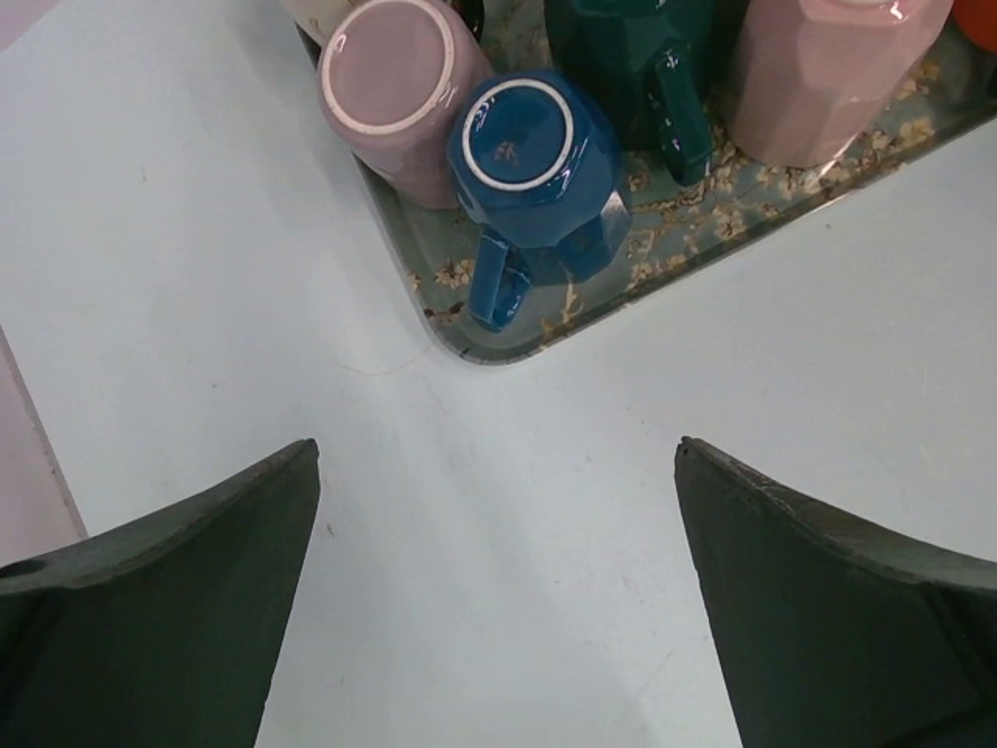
[request] To set a sponge in the same half of the image as the part of the tray located at (687, 229), should the robot put it in the left or right half?
[a] left [b] right
[reply] b
[request] Measuring sideways from the tray located at (687, 229), which edge of the frame, right or left, could a ruler reach only in the longest distance?
[a] right [b] left
[reply] b
